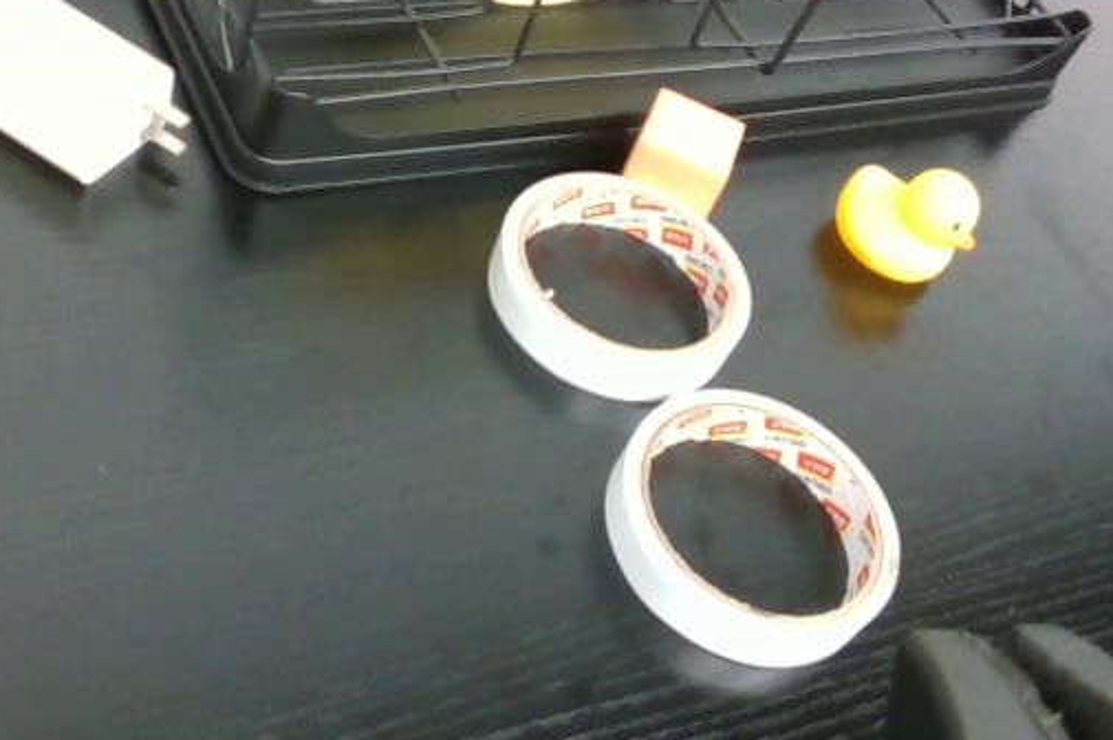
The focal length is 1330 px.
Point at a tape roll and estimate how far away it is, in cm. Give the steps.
Position in the image: (598, 364)
Edges: (505, 219), (726, 357)
Apparent size = √((726 - 505)² + (357 - 219)²) = 261 px
True size ≈ 9.3 cm
Distance from the camera = focal length · true size / apparent size = 1330 · 9.3 / 261 = 47.4 cm
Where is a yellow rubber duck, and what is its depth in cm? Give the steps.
Position in the image: (906, 230)
Edges: (836, 222), (972, 227)
Apparent size = √((972 - 836)² + (227 - 222)²) = 136 px
True size ≈ 5.2 cm
Distance from the camera = focal length · true size / apparent size = 1330 · 5.2 / 136 = 50.9 cm
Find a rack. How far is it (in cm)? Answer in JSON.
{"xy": [946, 38], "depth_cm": 66.3}
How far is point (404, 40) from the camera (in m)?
0.543
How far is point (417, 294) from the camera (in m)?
0.468
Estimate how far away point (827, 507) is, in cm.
45.3
